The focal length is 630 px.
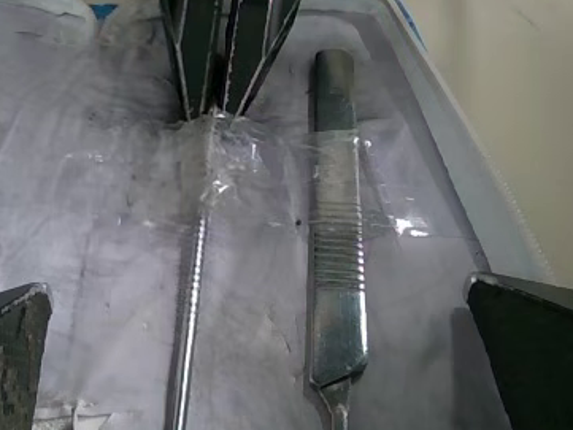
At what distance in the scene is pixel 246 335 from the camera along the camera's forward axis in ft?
0.297

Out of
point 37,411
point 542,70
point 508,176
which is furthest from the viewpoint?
point 542,70

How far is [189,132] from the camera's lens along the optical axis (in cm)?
11.9

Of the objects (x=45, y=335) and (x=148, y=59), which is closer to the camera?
(x=45, y=335)

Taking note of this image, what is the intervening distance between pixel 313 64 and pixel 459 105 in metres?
0.032

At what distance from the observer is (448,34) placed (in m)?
0.172

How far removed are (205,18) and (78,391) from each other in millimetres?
79

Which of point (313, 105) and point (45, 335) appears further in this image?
point (313, 105)

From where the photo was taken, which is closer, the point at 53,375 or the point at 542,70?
the point at 53,375

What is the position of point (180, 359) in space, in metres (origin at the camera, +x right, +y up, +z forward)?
(-0.016, -0.021, 0.090)

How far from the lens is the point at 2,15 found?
14.7 cm

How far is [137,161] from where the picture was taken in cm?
11.3

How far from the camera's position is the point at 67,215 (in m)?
0.103

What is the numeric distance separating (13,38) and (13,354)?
0.294ft

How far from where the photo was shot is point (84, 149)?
11.3 centimetres

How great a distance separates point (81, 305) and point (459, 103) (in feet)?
0.315

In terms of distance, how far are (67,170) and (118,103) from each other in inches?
0.85

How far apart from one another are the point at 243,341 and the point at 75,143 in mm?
53

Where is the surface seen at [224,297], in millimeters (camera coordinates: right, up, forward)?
(-9, -13, 95)

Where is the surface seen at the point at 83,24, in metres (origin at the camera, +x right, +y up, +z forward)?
(-0.049, 0.046, 0.147)

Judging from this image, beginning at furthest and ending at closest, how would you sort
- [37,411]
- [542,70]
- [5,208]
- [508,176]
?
[542,70] → [508,176] → [5,208] → [37,411]

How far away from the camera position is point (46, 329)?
0.292 ft

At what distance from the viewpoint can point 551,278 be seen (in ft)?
0.342
